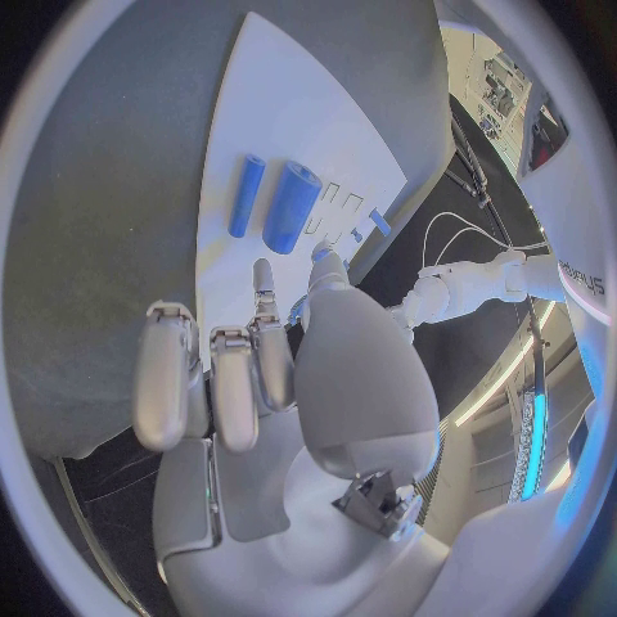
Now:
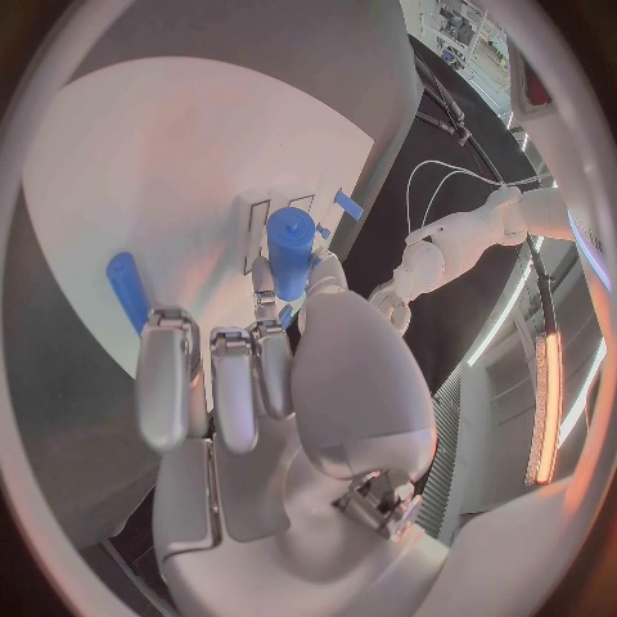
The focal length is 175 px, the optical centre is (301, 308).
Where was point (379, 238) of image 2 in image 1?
[394, 272]
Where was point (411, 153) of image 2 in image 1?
[435, 204]
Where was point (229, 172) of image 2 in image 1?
[324, 154]
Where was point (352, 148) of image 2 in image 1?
[391, 178]
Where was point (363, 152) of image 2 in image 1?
[397, 186]
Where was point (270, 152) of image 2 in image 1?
[346, 155]
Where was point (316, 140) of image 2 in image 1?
[371, 161]
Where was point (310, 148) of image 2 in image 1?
[366, 165]
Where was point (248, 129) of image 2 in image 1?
[342, 134]
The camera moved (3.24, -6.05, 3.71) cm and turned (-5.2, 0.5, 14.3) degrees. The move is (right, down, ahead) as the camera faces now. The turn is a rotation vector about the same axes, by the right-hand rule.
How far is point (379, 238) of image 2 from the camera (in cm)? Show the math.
In image 1: (394, 272)
Lens distortion: too large to triangulate
Estimated depth: about 71.2 cm
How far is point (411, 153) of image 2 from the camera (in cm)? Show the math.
In image 1: (435, 204)
Lens distortion: too large to triangulate
Estimated depth: about 47.9 cm
